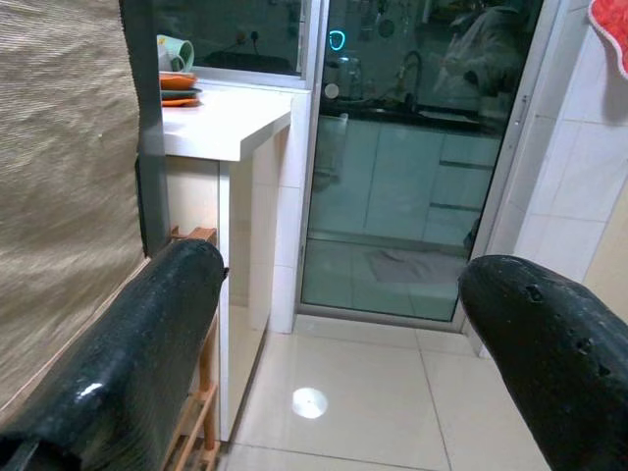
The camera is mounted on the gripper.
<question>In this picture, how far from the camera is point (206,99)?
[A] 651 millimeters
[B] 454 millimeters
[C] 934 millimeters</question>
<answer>[C]</answer>
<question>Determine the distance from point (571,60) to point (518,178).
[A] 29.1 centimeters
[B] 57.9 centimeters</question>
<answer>[A]</answer>
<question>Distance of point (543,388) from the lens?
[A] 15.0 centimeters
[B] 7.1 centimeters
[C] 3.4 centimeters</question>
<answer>[B]</answer>
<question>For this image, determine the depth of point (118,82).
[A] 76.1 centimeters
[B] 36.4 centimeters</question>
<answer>[B]</answer>
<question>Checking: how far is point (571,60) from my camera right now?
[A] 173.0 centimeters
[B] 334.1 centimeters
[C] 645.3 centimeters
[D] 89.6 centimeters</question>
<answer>[D]</answer>
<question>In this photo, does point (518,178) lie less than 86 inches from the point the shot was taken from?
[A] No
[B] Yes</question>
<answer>[B]</answer>
